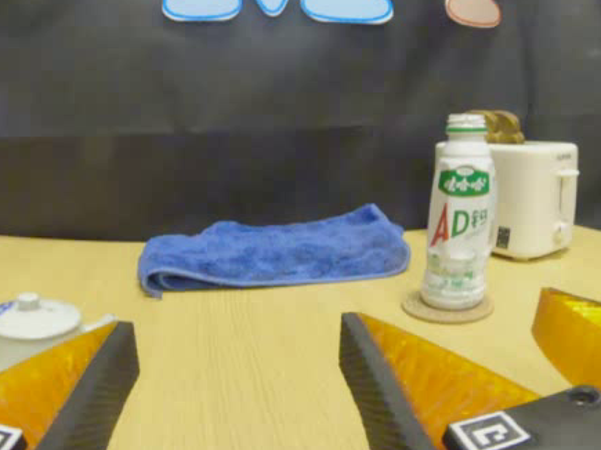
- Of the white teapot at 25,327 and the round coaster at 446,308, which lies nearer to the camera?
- the white teapot
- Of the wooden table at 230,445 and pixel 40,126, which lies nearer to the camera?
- the wooden table at 230,445
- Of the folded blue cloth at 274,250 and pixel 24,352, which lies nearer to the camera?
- pixel 24,352
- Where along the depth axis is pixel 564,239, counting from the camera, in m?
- 0.520 m
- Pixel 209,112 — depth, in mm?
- 611 mm
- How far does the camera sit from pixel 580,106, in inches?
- 30.3 in
